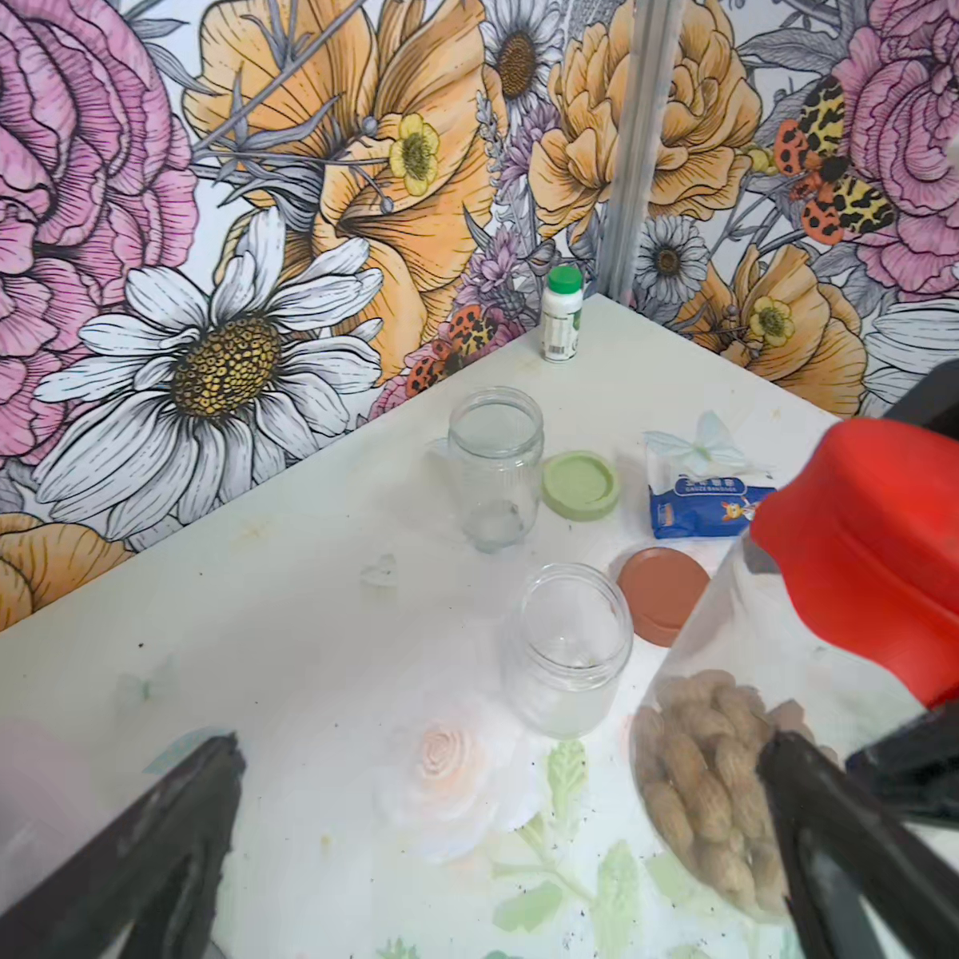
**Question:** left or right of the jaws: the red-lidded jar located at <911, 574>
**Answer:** right

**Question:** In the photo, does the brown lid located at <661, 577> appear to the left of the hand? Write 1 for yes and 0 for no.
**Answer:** 0

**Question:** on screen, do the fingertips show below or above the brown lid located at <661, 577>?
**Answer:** below

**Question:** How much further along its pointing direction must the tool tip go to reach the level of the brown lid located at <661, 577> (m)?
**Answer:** 0.32 metres

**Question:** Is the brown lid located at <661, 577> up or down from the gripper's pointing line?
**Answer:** down

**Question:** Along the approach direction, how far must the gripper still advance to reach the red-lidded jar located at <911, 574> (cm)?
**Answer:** 2 centimetres

